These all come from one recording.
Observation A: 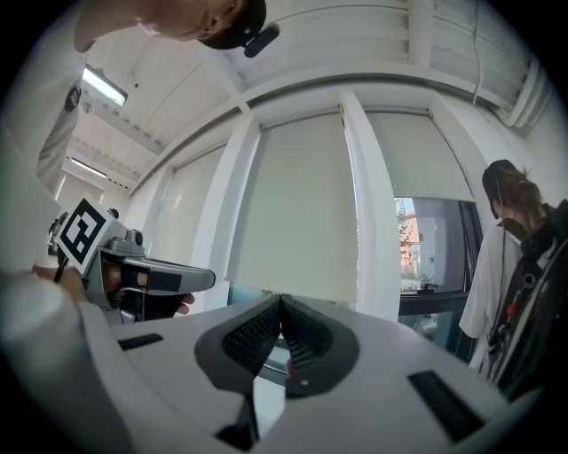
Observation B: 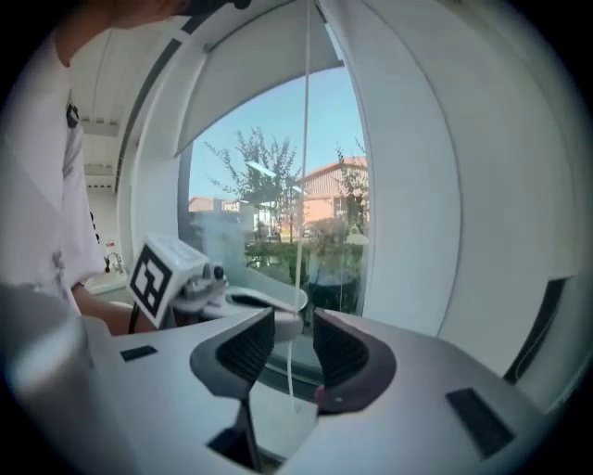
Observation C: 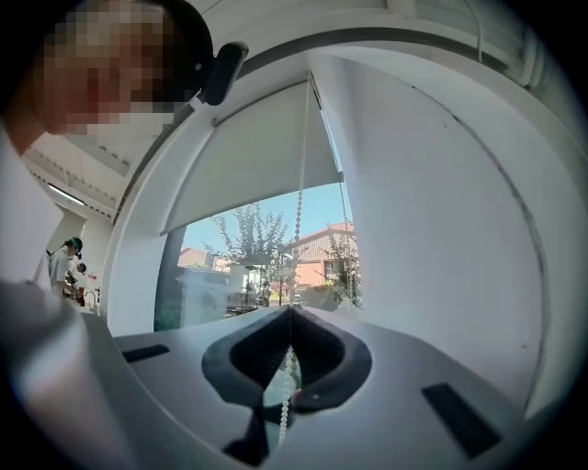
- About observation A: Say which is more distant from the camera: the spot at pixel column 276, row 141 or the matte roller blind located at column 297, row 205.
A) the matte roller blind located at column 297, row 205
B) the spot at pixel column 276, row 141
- B) the spot at pixel column 276, row 141
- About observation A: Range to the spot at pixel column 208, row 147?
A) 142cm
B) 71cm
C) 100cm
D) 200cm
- A) 142cm
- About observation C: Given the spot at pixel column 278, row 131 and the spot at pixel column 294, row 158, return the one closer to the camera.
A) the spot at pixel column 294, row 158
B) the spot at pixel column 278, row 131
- A) the spot at pixel column 294, row 158
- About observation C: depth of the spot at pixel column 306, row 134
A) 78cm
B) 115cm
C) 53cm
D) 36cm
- D) 36cm
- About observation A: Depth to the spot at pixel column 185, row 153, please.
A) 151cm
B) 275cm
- A) 151cm
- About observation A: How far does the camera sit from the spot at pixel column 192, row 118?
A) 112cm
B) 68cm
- A) 112cm
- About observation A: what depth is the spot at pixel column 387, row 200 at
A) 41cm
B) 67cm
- A) 41cm
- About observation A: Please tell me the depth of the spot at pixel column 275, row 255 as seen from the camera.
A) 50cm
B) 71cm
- B) 71cm
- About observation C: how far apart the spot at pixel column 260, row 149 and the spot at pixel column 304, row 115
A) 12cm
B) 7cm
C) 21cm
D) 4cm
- C) 21cm
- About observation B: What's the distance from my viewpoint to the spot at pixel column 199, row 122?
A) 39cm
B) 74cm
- A) 39cm
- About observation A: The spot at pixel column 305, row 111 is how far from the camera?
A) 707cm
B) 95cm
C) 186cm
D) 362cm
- B) 95cm
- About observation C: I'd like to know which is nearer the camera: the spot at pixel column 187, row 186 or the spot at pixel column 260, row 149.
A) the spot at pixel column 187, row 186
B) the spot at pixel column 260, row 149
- B) the spot at pixel column 260, row 149
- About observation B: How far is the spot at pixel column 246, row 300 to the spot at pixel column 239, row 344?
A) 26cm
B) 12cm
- B) 12cm
